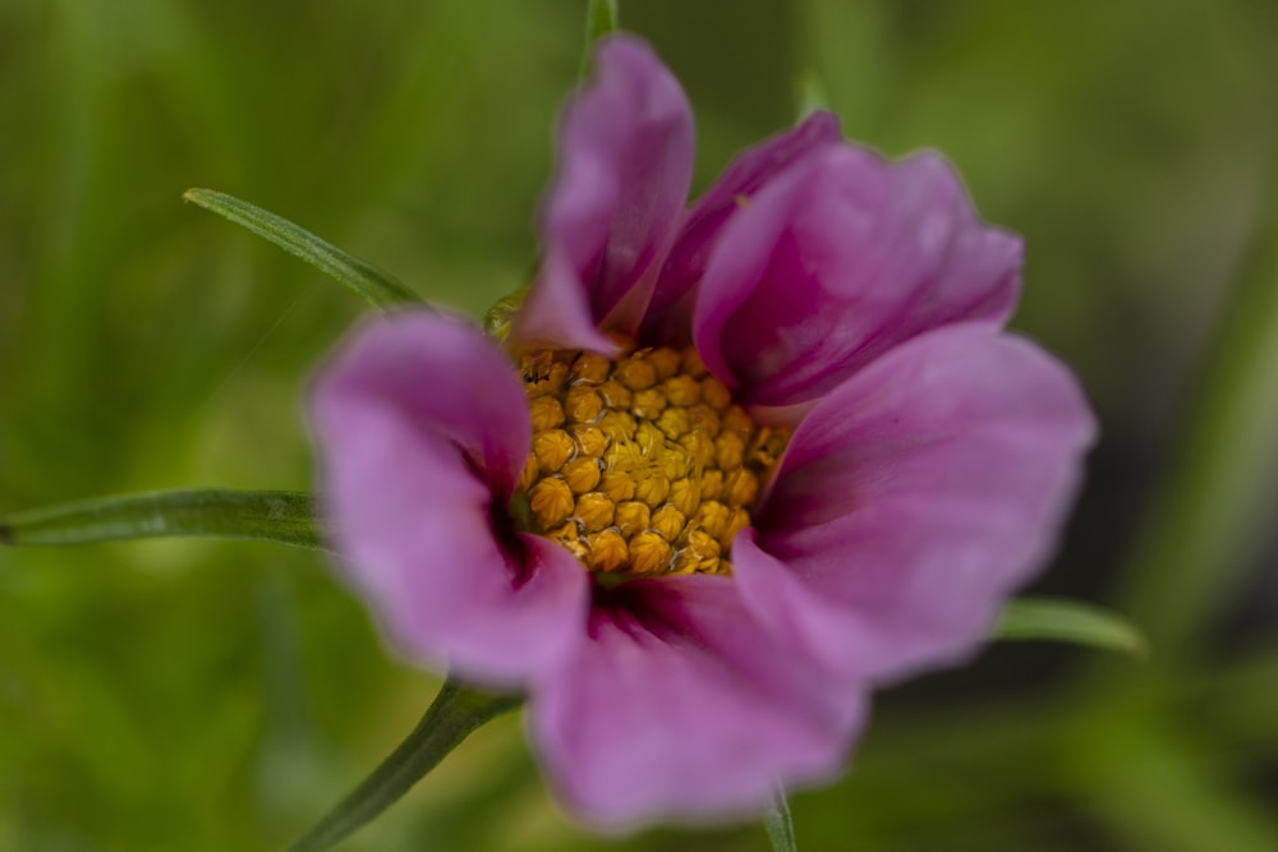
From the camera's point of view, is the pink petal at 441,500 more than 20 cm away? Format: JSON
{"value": false}
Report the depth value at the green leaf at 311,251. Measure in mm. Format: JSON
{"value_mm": 104}
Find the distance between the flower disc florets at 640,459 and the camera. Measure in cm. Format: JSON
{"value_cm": 11.5}
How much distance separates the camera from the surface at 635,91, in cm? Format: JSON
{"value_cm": 10.0}
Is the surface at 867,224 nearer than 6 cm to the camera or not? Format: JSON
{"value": false}
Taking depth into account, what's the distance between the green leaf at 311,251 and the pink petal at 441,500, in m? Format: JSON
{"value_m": 0.018}
